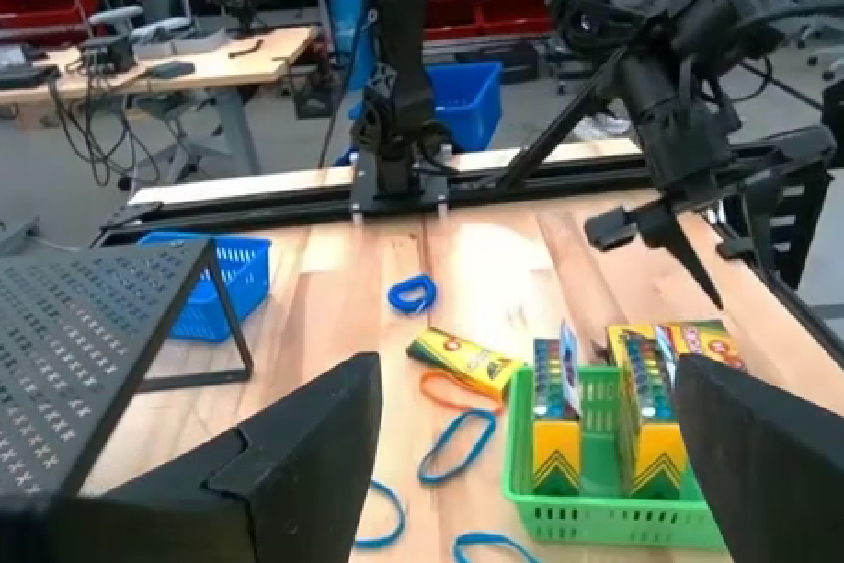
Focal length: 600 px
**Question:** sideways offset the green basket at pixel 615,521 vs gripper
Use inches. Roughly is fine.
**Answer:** right by 3

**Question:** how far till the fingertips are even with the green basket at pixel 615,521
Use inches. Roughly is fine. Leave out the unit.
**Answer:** 7

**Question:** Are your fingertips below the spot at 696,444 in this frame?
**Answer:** no

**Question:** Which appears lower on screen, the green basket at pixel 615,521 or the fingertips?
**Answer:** the green basket at pixel 615,521

